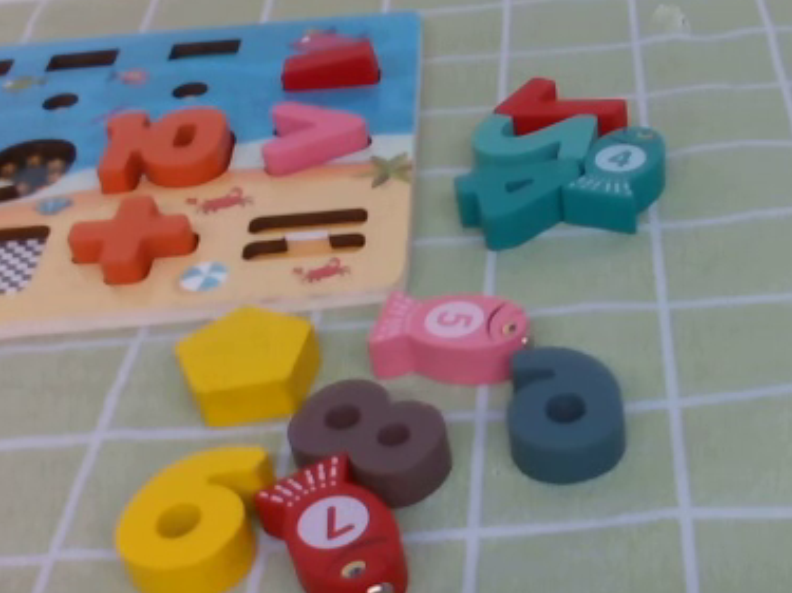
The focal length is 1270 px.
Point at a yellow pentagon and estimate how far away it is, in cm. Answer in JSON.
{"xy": [246, 361], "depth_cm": 31.6}
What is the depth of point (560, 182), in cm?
35.8
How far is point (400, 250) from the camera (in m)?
0.360
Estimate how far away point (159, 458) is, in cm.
30.8
